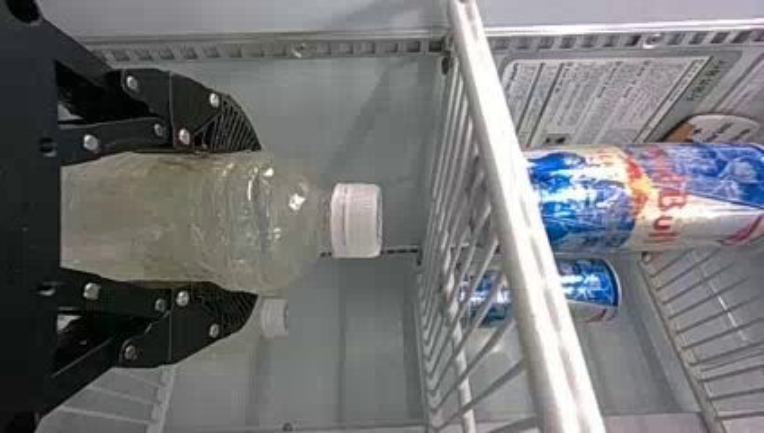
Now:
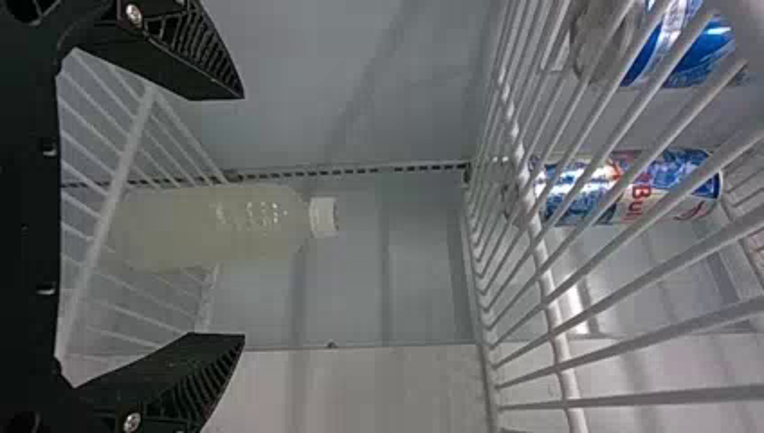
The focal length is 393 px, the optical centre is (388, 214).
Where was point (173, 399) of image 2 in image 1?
on the gripper
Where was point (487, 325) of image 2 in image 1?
[432, 408]
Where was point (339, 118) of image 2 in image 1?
hidden
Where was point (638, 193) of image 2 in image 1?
hidden
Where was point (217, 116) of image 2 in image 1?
hidden
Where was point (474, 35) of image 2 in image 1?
[413, 156]
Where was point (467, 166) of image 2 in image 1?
[419, 251]
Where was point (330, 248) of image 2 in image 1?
[291, 327]
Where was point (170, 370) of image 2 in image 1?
on the gripper
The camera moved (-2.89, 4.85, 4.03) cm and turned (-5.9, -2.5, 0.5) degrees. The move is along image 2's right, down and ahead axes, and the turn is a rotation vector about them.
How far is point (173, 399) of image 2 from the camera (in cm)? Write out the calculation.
In image 1: it moves with the camera, so can't triangulate
Estimated depth ~ 12.0 cm
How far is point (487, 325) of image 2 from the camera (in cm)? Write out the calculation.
In image 1: (432, 408)
Lens distortion: small
Corrected for the turn = (432, 408) rotated by (5.9, 2.5, -0.5) degrees = (449, 360)
Disparity in x = 449 - 487 = -38 px
Pixels from centre = 449 - 388 = 61 px
Depth = (focal length * move right - pixels from centre * move ahead) / disparity = (393 * (-2.89) - 61 * 4.03) / (-38) = (-1135.77 - 245.83) / (-38) = -1381.6 / (-38) = 36.4 cm
